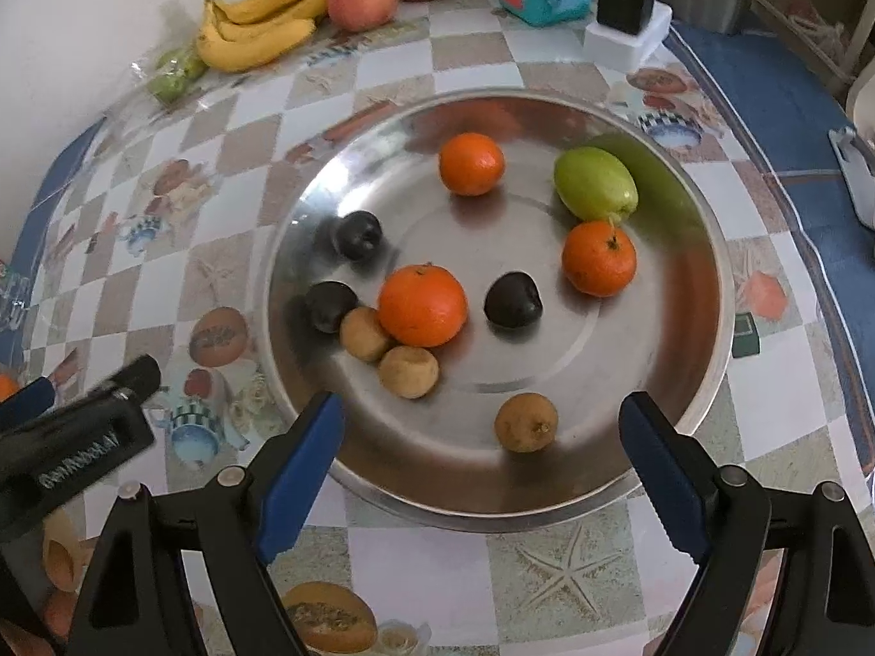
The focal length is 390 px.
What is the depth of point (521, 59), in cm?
28.1
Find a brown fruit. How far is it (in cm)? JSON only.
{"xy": [528, 417], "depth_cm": 15.3}
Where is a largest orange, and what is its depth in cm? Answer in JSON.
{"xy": [422, 302], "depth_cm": 16.6}
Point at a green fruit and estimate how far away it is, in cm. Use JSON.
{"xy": [595, 187], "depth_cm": 18.6}
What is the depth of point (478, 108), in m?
0.223
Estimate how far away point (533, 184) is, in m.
0.226
